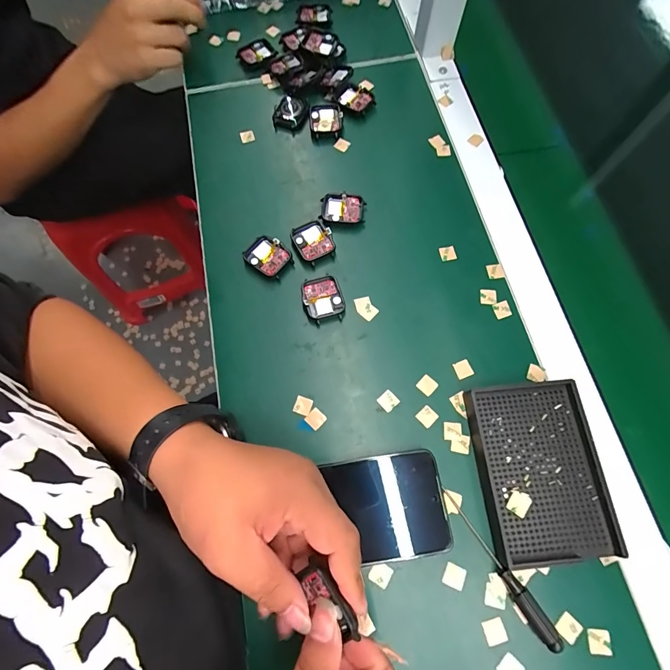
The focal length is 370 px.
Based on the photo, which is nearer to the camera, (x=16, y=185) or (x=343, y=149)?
(x=343, y=149)

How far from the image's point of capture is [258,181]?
0.42m

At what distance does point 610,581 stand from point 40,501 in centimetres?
39.2

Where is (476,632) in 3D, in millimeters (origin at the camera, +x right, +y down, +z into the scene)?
(107, 226, 282)

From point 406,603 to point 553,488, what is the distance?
149 mm

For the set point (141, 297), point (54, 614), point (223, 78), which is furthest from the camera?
point (141, 297)

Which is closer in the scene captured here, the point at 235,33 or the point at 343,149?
the point at 343,149

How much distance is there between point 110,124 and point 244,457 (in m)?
0.53

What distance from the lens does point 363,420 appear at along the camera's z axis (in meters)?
0.33

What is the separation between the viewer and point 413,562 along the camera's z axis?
11.71 inches

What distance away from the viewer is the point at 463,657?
27.7 centimetres

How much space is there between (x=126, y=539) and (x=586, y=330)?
0.45 meters

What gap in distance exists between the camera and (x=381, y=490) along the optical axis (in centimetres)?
29.9

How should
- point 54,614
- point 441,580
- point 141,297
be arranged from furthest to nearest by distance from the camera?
point 141,297 > point 441,580 > point 54,614

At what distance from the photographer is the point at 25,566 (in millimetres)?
168

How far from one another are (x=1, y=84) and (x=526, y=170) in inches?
32.29

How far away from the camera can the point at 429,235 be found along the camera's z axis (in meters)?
0.40

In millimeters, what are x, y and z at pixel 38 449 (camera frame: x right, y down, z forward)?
(-161, 62, 201)

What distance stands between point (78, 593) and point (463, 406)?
294mm

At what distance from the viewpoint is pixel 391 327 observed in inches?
14.35

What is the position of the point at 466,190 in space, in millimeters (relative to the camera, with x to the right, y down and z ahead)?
(146, -161, 413)

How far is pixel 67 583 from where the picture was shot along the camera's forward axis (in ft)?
0.59

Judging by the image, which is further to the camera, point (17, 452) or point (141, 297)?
point (141, 297)
